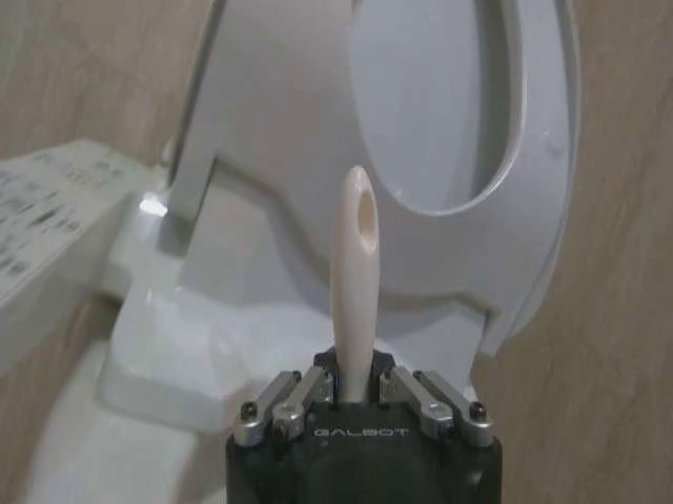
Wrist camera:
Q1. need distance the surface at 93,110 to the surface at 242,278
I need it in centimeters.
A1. Around 38.6 cm, point to point.

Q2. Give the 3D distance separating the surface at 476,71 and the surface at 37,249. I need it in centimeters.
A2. Somewhere around 42.8 cm.

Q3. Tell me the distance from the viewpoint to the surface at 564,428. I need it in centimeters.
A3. Around 60.5 cm.

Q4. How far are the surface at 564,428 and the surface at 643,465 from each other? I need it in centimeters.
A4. I get 11.2 cm.

